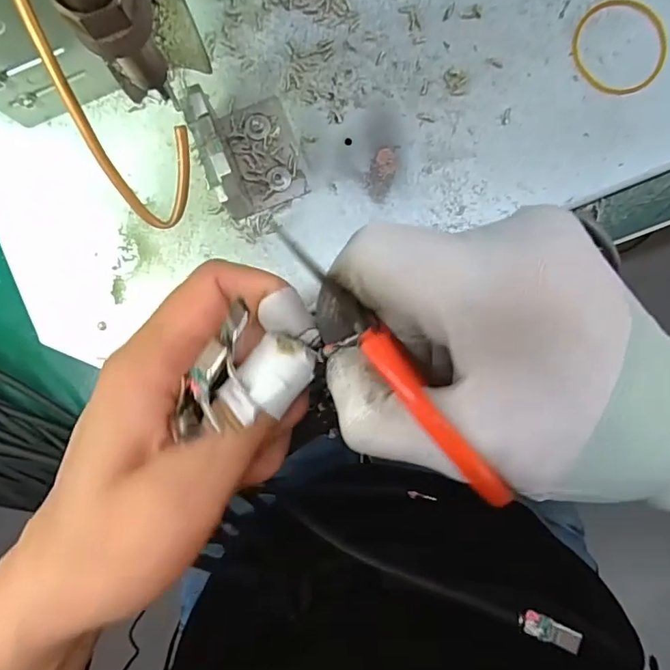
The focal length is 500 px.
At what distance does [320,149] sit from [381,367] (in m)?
0.15

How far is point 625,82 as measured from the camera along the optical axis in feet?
0.82

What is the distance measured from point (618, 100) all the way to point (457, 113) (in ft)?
0.26

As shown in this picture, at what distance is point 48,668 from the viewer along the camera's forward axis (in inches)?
6.94

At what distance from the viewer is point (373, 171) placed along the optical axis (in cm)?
25.2

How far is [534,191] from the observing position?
252mm

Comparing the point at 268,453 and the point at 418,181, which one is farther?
the point at 418,181

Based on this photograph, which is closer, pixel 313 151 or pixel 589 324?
pixel 589 324

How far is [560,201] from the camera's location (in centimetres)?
25.0

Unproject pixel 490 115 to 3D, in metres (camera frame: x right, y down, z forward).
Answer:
(0.077, -0.109, 0.250)

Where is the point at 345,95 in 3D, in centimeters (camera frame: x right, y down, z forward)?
(0.5, -12.0, 25.2)

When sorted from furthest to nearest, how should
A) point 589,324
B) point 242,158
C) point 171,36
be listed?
point 242,158 → point 171,36 → point 589,324

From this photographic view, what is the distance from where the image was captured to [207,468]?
14.5 centimetres

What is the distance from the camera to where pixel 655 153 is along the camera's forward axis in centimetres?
24.9

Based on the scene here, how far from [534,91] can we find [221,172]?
16.2cm

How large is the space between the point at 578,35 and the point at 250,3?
0.540ft

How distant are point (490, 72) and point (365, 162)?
0.08m

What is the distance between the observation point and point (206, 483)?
145mm

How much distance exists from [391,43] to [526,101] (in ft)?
0.24

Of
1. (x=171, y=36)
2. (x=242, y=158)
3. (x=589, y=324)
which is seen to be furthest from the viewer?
(x=242, y=158)

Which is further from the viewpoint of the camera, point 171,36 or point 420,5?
point 420,5

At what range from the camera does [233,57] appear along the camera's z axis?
0.823 feet

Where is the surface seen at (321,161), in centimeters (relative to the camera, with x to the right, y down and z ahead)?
(-0.7, -8.6, 25.1)
